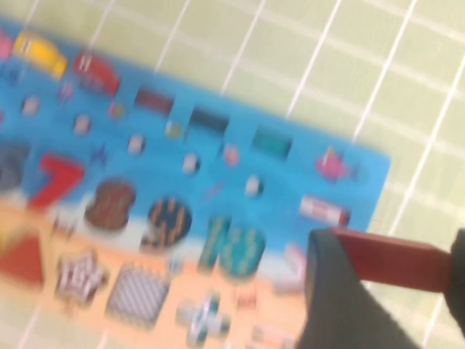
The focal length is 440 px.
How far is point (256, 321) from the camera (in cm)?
29.5
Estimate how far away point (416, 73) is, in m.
0.31
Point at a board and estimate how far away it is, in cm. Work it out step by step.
Location: (173, 198)
Edges: (109, 331), (197, 87)
Size in the image = sqrt((197 - 109)^2 + (331 - 87)^2) = 259 px
Physical size: about 17.6 cm
Depth = focal length * physical size / size in the image = 440 * 17.6 / 259 = 29.9 cm
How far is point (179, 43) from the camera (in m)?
0.31
